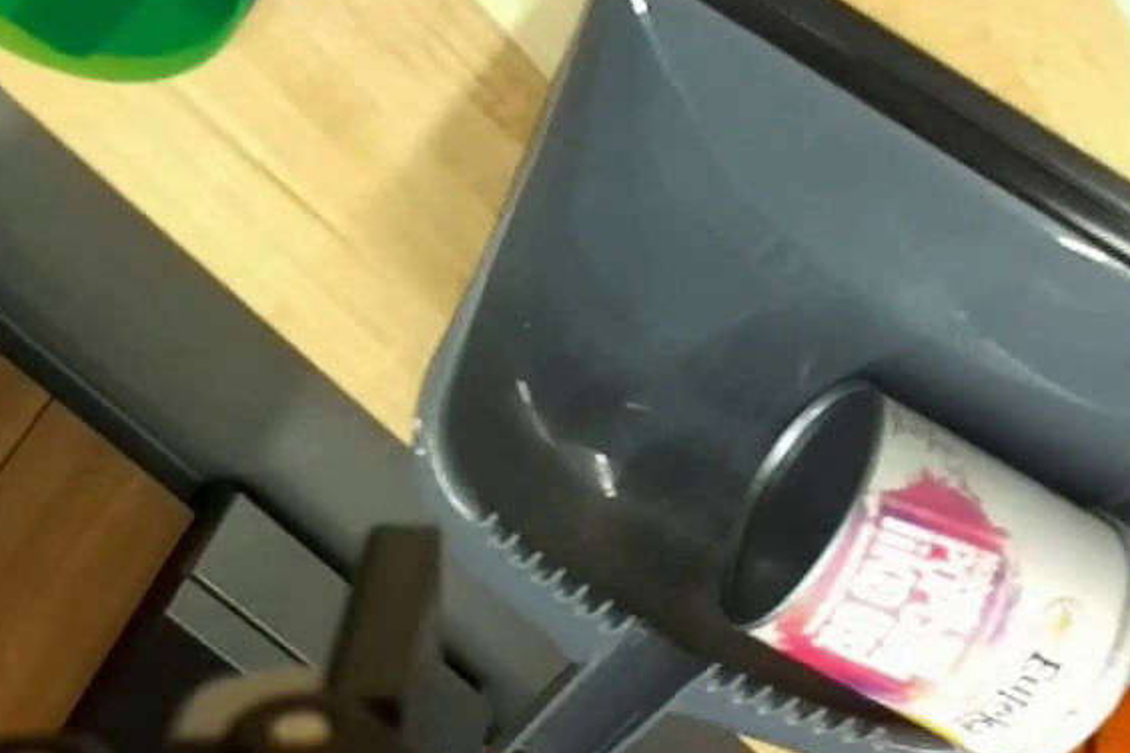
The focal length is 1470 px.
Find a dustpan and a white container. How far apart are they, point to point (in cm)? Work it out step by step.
Dustpan: at (798, 191), depth ≈ 37.2 cm
White container: at (992, 605), depth ≈ 37.7 cm
Offset in the image plane ≈ 11.7 cm
Depth offset = 37.7 − 37.2 = 0.5 cm
Total distance = √(offset in the image plane² + depth offset²) = √(11.7² + 0.5²) = 11.7 cm
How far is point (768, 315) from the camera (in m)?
0.413
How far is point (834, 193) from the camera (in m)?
0.368
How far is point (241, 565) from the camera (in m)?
2.619
